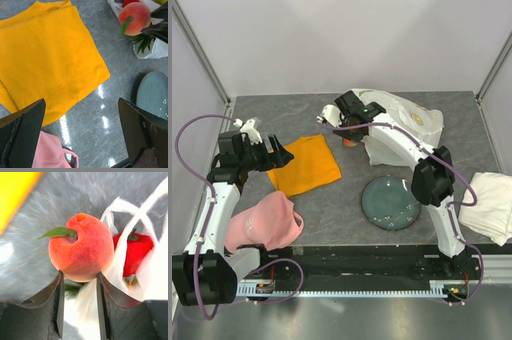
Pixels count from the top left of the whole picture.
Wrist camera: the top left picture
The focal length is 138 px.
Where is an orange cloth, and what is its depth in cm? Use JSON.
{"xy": [39, 60], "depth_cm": 29.1}
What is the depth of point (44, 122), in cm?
28.7
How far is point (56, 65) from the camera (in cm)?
30.8
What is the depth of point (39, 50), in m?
0.292
